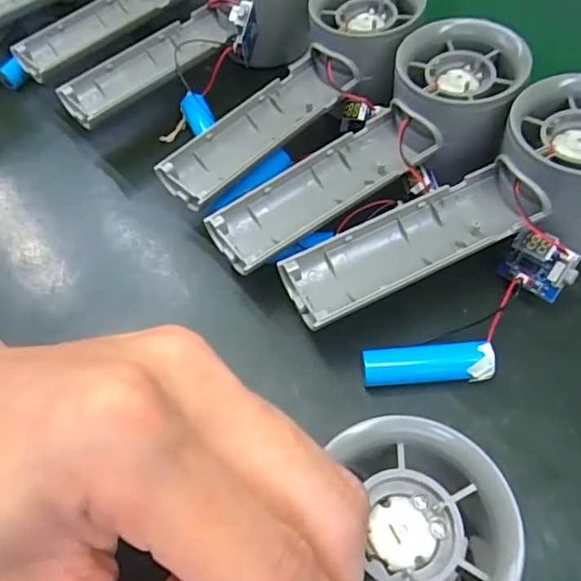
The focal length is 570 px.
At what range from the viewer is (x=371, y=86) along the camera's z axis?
11.39 inches

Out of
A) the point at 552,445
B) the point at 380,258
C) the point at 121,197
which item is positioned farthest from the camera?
the point at 121,197

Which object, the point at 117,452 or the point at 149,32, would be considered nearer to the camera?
the point at 117,452

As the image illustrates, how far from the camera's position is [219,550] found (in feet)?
0.33

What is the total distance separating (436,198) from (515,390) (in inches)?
3.38

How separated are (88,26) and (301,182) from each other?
0.18m

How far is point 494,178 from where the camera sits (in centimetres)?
24.9

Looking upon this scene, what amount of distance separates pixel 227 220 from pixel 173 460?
16.3 centimetres

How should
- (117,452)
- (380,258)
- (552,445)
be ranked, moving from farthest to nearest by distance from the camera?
1. (380,258)
2. (552,445)
3. (117,452)

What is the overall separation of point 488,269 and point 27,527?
0.683 ft

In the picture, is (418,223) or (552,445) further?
(418,223)

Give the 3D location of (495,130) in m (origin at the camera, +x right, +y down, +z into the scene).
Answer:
(0.091, -0.071, 0.251)

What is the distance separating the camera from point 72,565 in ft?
0.37

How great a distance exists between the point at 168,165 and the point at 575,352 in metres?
0.20

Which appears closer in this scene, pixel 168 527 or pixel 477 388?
pixel 168 527

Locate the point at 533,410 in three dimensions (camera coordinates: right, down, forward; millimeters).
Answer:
(94, 46, 220)

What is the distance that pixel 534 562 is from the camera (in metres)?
0.19

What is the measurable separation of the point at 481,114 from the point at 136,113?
0.20 meters

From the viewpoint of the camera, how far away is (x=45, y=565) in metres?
0.11

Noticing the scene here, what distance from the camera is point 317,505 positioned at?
0.11 m

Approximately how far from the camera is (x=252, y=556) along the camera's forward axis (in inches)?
3.94

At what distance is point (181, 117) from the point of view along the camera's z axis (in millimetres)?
320

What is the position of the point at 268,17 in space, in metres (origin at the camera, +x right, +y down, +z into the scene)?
(-0.013, -0.155, 0.321)
